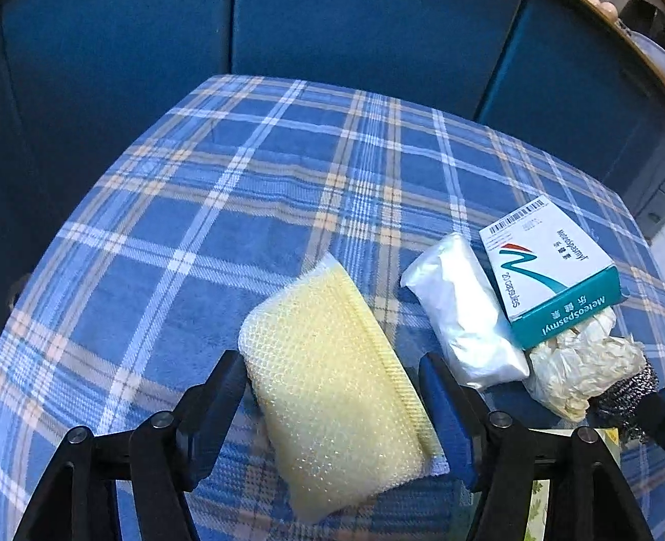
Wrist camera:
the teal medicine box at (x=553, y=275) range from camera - 10.4 centimeters
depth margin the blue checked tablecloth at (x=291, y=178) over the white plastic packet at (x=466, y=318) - 7.6 centimeters
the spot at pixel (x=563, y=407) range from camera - 9.5 centimeters
